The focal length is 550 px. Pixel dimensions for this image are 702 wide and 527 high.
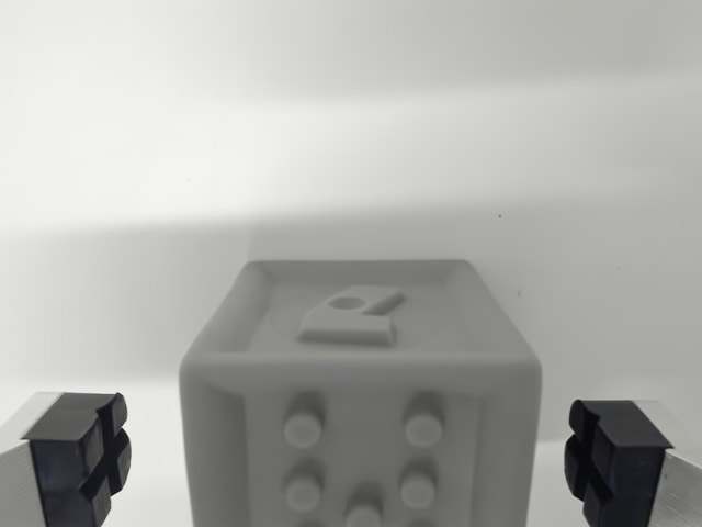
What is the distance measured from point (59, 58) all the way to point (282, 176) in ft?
0.173

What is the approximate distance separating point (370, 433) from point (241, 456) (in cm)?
2.1

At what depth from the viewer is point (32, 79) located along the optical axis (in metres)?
0.121

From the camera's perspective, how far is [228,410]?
88 millimetres

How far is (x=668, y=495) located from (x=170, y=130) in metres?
0.118

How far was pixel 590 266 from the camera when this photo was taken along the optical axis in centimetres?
13.2

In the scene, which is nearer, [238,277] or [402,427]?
[402,427]

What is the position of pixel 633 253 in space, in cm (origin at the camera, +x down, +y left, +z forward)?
(-0.3, -6.4, 13.1)

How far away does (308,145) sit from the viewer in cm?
12.5

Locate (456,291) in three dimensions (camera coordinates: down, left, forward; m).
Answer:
(0.006, -0.022, 0.125)

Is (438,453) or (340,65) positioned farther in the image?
(340,65)

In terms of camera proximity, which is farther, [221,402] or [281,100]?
[281,100]

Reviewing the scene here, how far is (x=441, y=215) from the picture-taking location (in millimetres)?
129

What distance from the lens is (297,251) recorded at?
5.20 inches

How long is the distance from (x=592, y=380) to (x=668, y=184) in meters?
0.051

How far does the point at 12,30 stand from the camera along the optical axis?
0.387 ft

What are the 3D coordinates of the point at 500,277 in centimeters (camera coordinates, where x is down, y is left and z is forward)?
(0.3, -3.4, 13.4)

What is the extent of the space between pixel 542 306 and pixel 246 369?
0.080 metres

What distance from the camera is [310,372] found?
0.285ft

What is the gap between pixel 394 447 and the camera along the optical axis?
92 mm

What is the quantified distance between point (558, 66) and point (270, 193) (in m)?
0.069
